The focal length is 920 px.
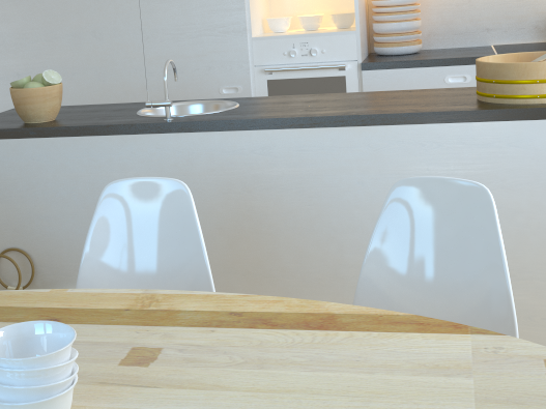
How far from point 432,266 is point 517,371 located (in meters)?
0.73

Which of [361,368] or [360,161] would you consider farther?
[360,161]

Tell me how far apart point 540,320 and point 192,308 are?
5.14 feet

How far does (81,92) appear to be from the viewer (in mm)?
5185

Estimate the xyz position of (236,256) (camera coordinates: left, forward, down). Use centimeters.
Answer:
(13, 332, 18)

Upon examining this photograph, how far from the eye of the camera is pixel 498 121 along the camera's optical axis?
304 cm

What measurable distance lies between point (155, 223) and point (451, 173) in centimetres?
107

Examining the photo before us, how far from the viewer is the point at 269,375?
1.68m

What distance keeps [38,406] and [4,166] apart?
6.99 feet

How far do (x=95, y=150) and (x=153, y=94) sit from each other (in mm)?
1835

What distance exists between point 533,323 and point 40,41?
323cm

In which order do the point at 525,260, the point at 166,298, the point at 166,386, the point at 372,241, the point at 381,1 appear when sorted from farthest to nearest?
the point at 381,1
the point at 525,260
the point at 372,241
the point at 166,298
the point at 166,386

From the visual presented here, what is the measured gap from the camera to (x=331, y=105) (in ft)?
11.1

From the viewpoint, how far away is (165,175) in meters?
3.30

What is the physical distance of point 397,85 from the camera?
4.85 meters

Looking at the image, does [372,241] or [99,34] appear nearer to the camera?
[372,241]

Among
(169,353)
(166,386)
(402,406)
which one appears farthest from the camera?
(169,353)

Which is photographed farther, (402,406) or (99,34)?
(99,34)

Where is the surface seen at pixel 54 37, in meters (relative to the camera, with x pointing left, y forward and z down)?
(1.25, 5.13, -0.96)

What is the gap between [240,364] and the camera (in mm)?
1728

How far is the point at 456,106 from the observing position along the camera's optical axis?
10.4ft

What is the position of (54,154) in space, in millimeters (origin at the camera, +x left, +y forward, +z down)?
(814, 3359, -183)

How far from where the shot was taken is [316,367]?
170cm
